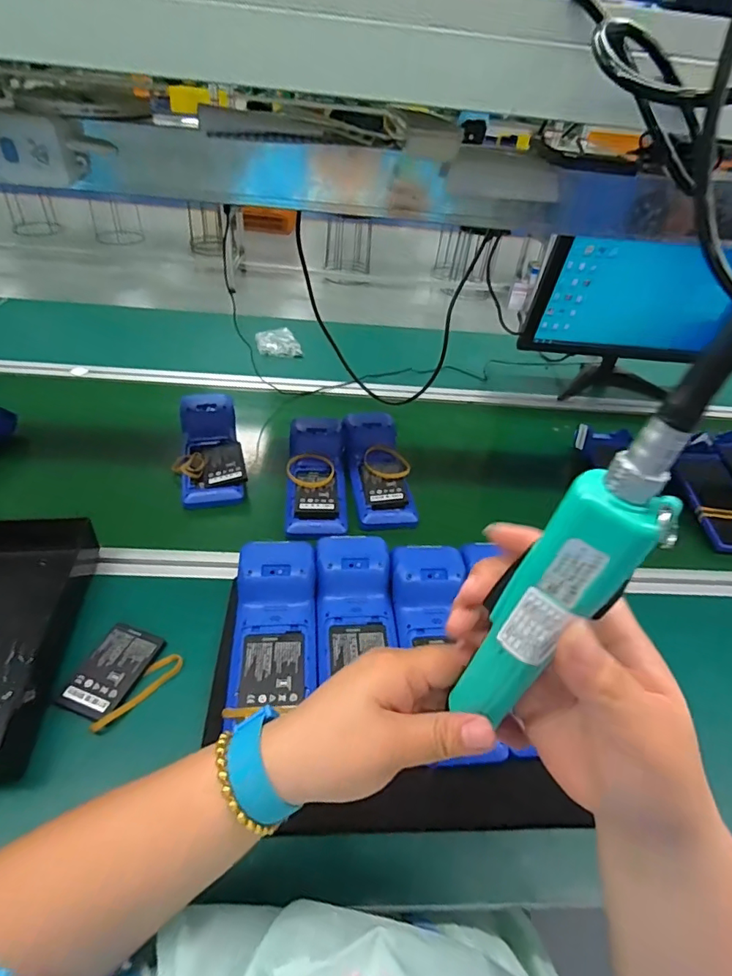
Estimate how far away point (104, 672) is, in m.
0.47
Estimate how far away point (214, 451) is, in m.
0.71
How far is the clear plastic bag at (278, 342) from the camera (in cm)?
104.6
